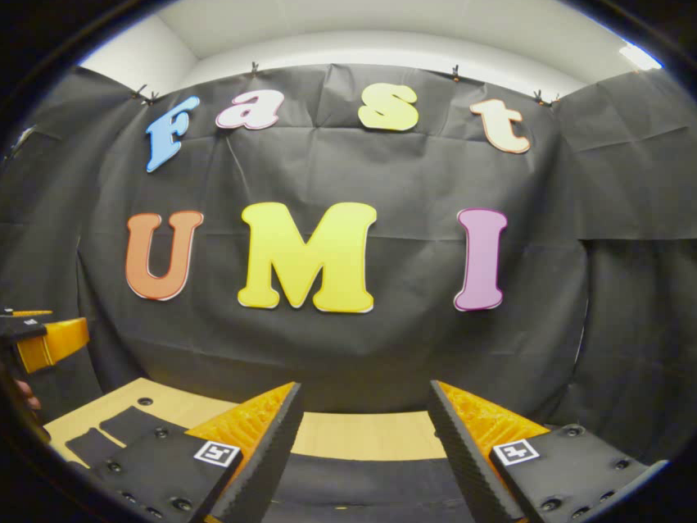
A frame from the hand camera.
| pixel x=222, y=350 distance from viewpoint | 605 mm. |
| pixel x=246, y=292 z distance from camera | 647 mm. |
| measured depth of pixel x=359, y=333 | 633 mm. |
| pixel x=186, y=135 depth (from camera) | 678 mm. |
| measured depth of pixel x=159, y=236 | 638 mm. |
